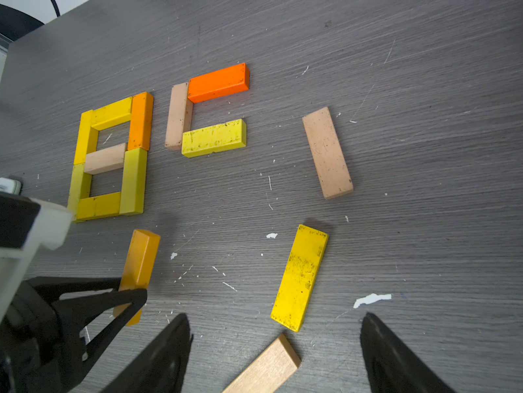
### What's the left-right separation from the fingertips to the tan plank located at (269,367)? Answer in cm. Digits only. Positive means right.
-1.2

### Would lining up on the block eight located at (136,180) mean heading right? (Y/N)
N

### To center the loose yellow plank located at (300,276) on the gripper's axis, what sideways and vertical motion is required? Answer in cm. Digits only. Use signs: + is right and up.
1.8, -7.1

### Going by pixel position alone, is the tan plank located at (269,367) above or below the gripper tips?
below

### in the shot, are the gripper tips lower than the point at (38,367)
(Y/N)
N

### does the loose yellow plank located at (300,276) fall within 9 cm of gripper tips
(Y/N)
N

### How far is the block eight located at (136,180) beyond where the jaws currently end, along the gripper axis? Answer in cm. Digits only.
23.0

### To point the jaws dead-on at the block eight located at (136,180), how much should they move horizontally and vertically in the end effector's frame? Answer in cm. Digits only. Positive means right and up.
-21.1, -3.2

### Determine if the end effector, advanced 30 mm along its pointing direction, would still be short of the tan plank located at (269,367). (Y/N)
Y

